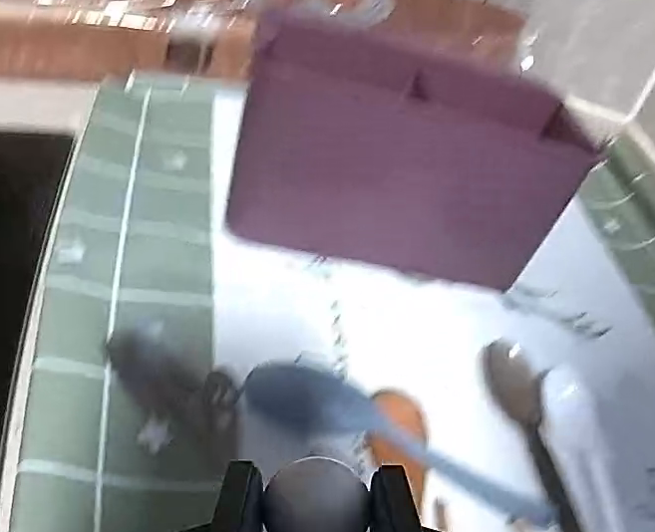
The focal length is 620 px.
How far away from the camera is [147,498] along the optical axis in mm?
217

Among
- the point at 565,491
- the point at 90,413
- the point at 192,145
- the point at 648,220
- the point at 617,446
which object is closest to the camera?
the point at 90,413

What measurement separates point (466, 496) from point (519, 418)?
58 mm

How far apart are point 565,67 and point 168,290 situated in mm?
377

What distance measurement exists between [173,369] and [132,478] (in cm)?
5.7

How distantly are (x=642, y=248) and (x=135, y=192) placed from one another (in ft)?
1.261

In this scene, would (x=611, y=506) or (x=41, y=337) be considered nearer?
(x=41, y=337)

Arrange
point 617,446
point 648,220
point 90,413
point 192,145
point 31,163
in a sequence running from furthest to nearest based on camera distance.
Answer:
point 648,220, point 192,145, point 31,163, point 617,446, point 90,413

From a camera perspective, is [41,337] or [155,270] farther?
[155,270]

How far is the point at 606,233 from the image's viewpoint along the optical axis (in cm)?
46.0

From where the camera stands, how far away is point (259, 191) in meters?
0.309

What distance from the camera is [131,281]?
290 millimetres

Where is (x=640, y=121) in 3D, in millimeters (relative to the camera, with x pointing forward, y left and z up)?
(505, -288, 139)

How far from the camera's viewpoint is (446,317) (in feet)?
1.103

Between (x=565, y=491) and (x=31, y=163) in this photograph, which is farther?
(x=31, y=163)

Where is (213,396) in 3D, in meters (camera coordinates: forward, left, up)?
(0.261, 0.050, -0.056)

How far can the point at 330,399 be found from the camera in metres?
0.276

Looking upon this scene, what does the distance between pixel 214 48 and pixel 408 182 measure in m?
0.199

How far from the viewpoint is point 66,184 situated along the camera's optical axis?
322 mm

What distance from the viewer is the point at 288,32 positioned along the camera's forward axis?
31.8cm

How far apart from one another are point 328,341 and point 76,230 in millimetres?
142

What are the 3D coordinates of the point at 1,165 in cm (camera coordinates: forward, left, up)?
(32.3, 19.1, 6.3)

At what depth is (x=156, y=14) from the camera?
0.394 m
